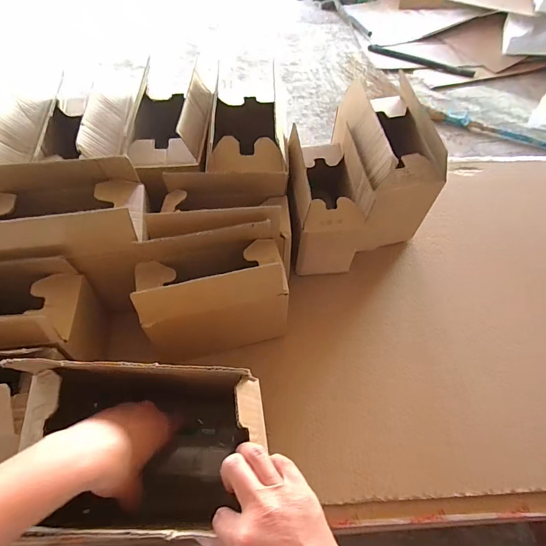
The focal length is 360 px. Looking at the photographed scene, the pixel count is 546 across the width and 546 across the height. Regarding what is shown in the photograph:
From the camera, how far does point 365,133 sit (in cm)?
58.2

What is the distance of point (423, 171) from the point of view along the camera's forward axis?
57.7cm

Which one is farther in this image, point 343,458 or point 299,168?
point 299,168

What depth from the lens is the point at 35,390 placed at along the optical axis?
14.10 inches

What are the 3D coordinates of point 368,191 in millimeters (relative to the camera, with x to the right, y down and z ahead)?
(144, -123, 543)

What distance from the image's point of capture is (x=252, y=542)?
22.7 cm

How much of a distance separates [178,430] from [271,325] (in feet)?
0.749

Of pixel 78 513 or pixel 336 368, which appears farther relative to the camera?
pixel 336 368

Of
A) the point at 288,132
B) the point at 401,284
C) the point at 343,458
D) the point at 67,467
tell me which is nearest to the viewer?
the point at 67,467

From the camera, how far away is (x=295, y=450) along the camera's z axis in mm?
503

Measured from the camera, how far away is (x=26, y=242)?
1.494 feet

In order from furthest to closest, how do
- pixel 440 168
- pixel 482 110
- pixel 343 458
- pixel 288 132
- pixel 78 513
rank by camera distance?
pixel 482 110
pixel 288 132
pixel 440 168
pixel 343 458
pixel 78 513

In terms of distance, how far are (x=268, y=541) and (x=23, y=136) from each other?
0.653 m

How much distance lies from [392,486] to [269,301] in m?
0.290

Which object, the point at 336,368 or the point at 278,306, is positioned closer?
the point at 278,306

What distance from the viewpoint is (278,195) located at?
1.894ft

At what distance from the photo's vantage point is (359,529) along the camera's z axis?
44.7 cm

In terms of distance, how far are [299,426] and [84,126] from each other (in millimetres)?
554

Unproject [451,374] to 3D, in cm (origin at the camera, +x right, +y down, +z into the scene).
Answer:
(28.4, 16.1, 57.0)

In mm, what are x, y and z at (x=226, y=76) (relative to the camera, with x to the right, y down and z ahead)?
(-315, -1326, 2436)

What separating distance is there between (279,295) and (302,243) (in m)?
0.126

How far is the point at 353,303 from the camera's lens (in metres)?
0.624

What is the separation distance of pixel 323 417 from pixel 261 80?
2.477 metres
